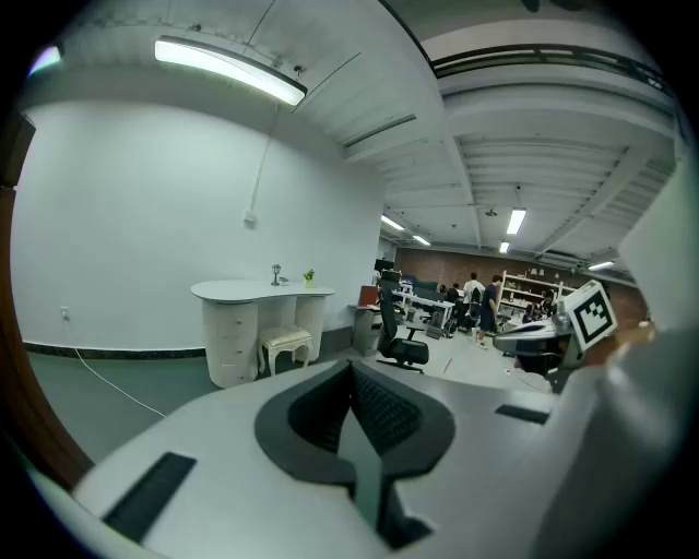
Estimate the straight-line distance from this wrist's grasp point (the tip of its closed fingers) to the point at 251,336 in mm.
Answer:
1274

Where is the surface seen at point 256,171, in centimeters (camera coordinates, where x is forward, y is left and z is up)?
(127.6, 89.5, 102.8)

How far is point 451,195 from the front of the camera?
270.9 cm

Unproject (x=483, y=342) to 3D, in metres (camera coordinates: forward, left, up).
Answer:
(3.379, -3.369, -1.586)

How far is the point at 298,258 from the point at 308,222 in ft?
1.416

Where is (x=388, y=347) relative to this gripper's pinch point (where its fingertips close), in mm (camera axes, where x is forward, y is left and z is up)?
(1880, -473, -813)

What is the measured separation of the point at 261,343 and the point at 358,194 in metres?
2.249

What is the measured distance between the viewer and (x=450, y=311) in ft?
13.012

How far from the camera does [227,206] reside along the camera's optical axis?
118.4 centimetres

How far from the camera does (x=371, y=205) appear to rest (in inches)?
99.86

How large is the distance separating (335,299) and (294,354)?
1.002 meters

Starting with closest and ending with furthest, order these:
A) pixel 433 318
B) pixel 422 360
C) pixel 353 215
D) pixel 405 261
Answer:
1. pixel 422 360
2. pixel 353 215
3. pixel 433 318
4. pixel 405 261

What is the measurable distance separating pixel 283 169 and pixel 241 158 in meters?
0.430

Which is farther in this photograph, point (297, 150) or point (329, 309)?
point (329, 309)

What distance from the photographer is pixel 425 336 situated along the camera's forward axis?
3.631 metres

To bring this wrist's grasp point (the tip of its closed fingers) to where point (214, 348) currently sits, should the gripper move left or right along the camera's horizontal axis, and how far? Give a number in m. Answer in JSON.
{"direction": "left", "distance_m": 0.954}

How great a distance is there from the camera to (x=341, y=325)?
8.356ft

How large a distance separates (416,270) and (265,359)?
5752 millimetres

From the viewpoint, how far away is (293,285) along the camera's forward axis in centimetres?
153.8

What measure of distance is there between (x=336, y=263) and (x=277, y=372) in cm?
149.0

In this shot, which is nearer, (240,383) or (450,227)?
(240,383)

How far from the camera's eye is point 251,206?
4.374ft

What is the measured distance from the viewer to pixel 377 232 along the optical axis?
2758mm

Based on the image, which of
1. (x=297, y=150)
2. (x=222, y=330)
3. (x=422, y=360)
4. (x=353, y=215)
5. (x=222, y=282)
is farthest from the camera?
(x=353, y=215)

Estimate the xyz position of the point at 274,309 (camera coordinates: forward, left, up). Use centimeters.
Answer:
(166.9, 81.5, -31.9)

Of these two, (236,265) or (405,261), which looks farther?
(405,261)

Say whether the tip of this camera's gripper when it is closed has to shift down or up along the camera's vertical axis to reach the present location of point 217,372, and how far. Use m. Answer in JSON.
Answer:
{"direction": "down", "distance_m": 0.636}
